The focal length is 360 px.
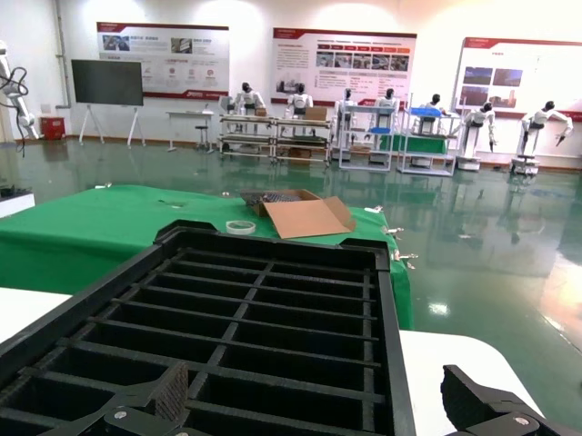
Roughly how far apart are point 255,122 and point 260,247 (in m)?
5.616

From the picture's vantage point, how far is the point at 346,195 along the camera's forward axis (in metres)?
4.526

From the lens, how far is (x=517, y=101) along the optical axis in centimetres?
594.2

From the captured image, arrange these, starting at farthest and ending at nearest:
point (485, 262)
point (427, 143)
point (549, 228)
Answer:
point (427, 143) → point (549, 228) → point (485, 262)

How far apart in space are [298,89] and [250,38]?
1258mm

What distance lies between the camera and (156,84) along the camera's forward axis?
700.1 cm

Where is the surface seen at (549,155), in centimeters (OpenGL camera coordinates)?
(448.3, 113.0, -615.2)

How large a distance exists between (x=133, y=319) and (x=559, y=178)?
7.925 metres

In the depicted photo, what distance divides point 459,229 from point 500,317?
5.292 ft

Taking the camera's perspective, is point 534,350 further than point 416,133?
No

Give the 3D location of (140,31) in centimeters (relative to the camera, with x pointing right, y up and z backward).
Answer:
(-294.2, 365.4, -680.7)

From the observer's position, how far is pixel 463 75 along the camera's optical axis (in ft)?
19.553

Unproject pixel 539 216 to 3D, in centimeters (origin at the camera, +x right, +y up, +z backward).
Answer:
(298.8, 4.5, -427.1)

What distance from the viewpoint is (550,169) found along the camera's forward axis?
21.697 ft

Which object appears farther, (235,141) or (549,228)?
(235,141)

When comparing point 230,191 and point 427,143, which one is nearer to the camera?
point 230,191

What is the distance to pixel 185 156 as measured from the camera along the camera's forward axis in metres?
6.471

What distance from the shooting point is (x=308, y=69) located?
250.25 inches

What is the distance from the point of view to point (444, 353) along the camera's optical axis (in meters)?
0.503

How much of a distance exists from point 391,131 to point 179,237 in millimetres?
5571

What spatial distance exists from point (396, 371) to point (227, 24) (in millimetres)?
7288

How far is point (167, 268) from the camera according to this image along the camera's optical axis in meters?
0.502

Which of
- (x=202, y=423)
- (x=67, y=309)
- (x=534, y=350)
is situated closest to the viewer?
(x=202, y=423)
